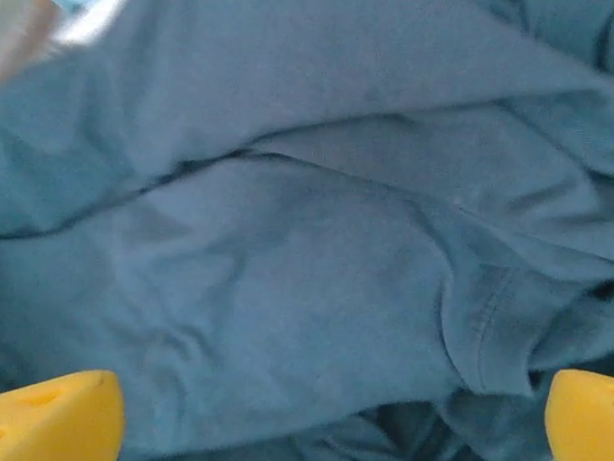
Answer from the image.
Give me the range from the camera to pixel (x=132, y=231).

around 19.7 centimeters

Give me the range from the camera to pixel (x=156, y=39).

around 17.8 centimeters

Give me the range from the camera to pixel (x=324, y=60).

around 15.2 centimeters

Give me the range from the camera to pixel (x=269, y=84).

around 15.8 centimeters

Give me the range from the camera to pixel (x=524, y=147).

around 13.8 centimeters

